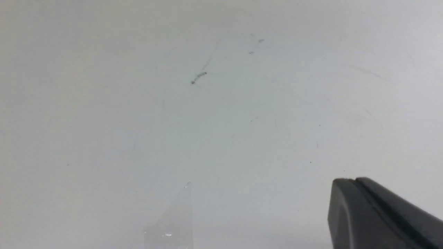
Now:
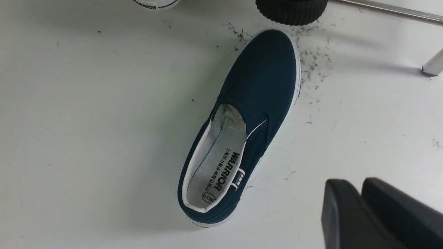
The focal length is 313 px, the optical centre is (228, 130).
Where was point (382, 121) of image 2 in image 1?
out of view
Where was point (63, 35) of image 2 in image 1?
out of view
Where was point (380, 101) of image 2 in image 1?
out of view
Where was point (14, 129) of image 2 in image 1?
out of view
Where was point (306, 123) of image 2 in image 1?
out of view
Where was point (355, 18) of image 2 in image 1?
out of view
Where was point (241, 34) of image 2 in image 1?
out of view
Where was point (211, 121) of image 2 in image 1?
out of view
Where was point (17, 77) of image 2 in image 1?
out of view
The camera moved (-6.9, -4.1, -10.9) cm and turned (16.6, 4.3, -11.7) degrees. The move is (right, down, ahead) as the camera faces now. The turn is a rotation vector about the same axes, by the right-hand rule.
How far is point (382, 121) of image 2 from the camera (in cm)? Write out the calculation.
Same point in image 1: out of view, so can't triangulate
Depth by eye ≈ 42.6 cm
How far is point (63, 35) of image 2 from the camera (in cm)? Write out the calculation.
Same point in image 1: out of view, so can't triangulate
Depth by eye ≈ 48.1 cm
